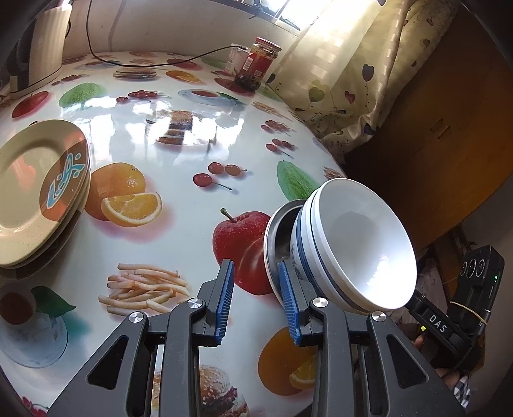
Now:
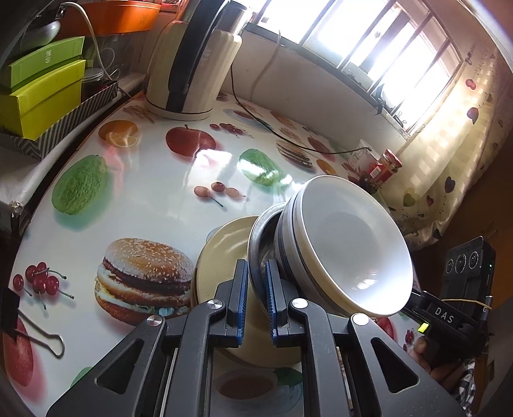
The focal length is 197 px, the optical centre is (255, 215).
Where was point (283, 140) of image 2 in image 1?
[128, 67]
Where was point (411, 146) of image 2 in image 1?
[305, 39]
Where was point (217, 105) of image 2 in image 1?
[69, 66]
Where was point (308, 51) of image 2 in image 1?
out of view
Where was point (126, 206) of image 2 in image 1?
out of view
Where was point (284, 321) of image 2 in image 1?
on the gripper
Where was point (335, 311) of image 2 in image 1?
on the gripper
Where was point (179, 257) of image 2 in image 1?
out of view
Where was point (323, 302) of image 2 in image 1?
on the gripper
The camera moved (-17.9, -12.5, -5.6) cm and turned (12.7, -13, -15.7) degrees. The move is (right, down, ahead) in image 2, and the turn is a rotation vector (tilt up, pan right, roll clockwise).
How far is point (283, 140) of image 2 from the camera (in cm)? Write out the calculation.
In image 1: (128, 67)
Lens distortion: too large to triangulate
Depth ≈ 43.7 cm
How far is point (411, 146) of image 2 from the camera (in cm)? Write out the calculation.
In image 1: (305, 39)
Lens distortion: too large to triangulate
Depth ≈ 51.0 cm
